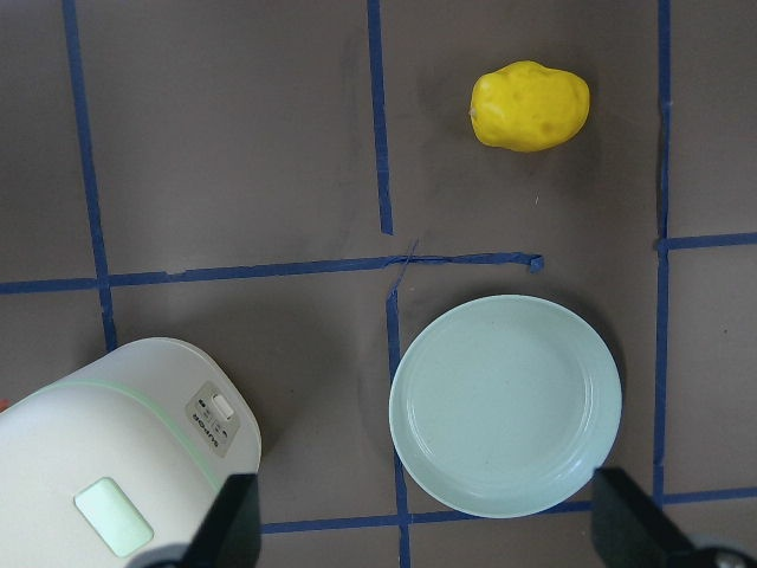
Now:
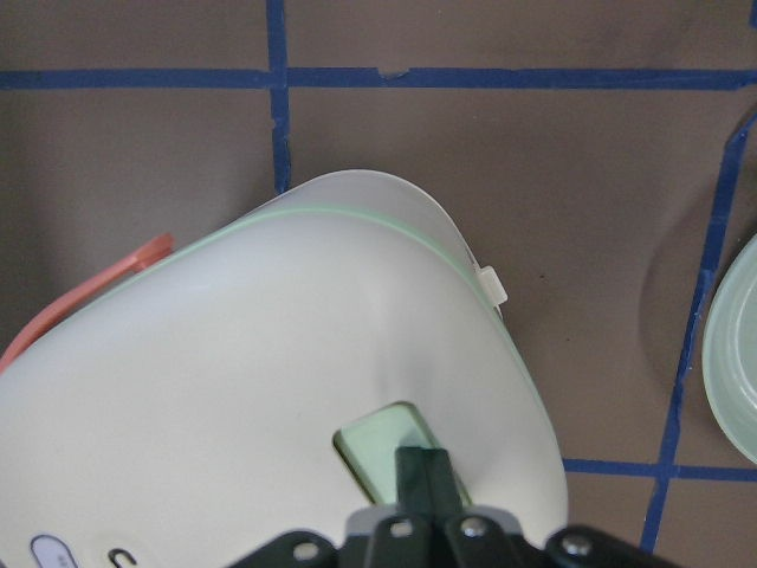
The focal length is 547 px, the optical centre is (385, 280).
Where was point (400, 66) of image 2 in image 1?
[179, 269]
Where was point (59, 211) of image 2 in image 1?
out of view
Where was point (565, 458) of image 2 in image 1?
[332, 518]
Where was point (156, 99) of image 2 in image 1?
[22, 300]
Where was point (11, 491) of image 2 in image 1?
out of view
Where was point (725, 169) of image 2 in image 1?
[389, 314]
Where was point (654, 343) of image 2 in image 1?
[373, 428]
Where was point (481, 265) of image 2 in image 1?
[251, 387]
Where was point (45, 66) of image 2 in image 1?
out of view
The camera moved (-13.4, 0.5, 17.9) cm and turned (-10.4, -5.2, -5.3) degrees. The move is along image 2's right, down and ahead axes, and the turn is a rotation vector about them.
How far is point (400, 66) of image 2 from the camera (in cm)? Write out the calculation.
In image 1: (179, 269)
Lens distortion: small
Corrected for the turn = (179, 269) rotated by (10.4, 5.2, 5.3) degrees = (236, 153)
Shift in x = 236 - 400 = -164 px
Pixels from centre = 236 - 385 = -149 px
Depth = (focal length * move right - pixels from centre * move ahead) / shift = (547 * (-13.4) - (-149) * 17.9) / (-164) = (-7329.8 - (-2667.1)) / (-164) = -4662.7 / (-164) = 28.4 cm
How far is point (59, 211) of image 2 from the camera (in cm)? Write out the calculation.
In image 1: out of view, so can't triangulate
Depth by eye ≈ 33.1 cm
